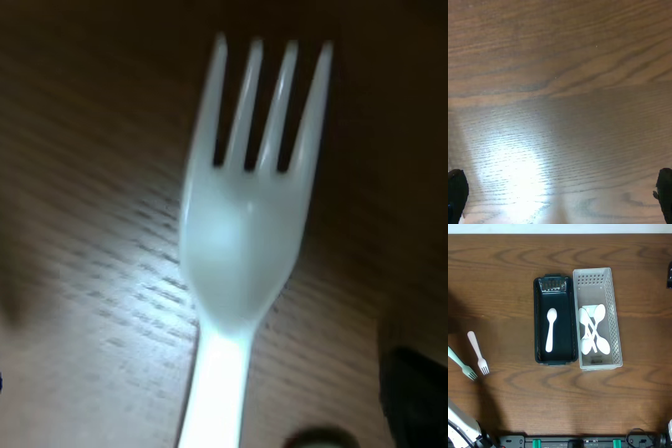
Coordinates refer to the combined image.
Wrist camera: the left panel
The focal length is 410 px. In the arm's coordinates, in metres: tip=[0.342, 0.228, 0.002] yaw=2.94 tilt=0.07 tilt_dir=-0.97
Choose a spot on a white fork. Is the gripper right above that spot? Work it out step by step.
White fork: at (248, 237)
Spot straight below the gripper: (181, 337)
Gap right in the image ≈ 0.014 m
Gap up in the image ≈ 0.031 m
Image right, in the arm's axes = (cos(yaw), sin(yaw)) = (cos(2.94), sin(2.94)) = (-0.980, 0.200)
Image up, in the arm's axes = (-sin(yaw), cos(yaw)) = (-0.200, -0.980)
Move = gap right * image right + gap up * image up = 0.014 * (-0.980, 0.200) + 0.031 * (-0.200, -0.980) = (-0.020, -0.028) m
New position = tip + move = (0.342, 0.228) + (-0.020, -0.028) = (0.322, 0.200) m
Distance to move = sqrt((-0.020)^2 + (-0.028)^2) = 0.034 m
Lined up (within 0.02 m)? 0.034 >= 0.02, so no
